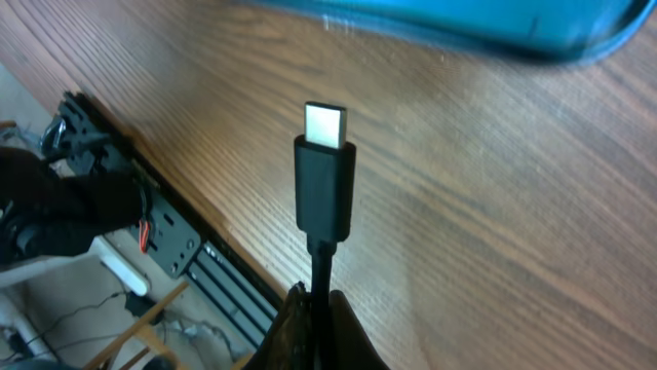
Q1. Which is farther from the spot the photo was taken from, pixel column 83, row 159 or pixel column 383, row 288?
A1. pixel column 83, row 159

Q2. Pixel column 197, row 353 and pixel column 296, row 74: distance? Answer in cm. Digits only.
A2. 172

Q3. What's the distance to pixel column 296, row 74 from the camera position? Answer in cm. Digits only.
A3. 31

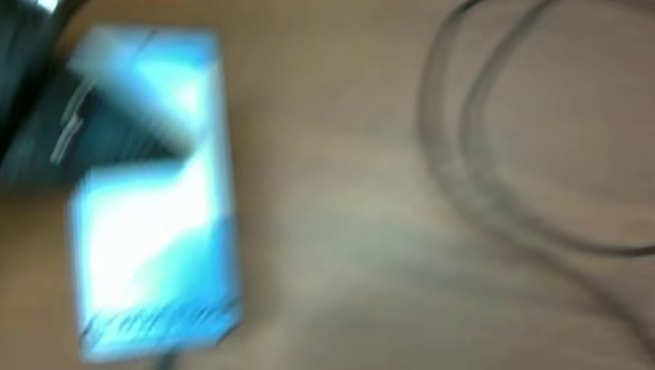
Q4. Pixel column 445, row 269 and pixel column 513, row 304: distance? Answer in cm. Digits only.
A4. 5

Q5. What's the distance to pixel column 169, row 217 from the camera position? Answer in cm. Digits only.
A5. 28

